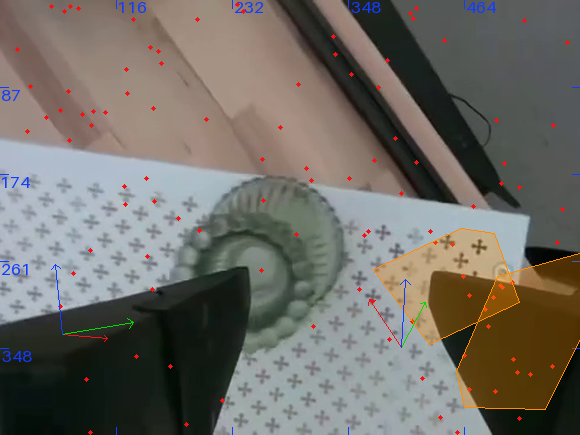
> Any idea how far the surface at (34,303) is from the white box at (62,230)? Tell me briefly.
The distance is about 4.0 cm.
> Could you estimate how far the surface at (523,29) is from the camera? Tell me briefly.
Roughly 114.3 cm.
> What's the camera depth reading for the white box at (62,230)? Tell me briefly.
Maybe 20.0 cm.
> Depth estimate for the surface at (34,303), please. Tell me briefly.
Around 20.1 cm.
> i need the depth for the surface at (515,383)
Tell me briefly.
It's roughly 6.9 cm from the lens.
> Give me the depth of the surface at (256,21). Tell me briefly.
Somewhere near 34.9 cm.
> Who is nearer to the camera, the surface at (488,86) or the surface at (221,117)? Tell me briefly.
The surface at (221,117) is nearer the lens.
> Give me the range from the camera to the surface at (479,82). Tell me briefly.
It's roughly 114.9 cm from the lens.
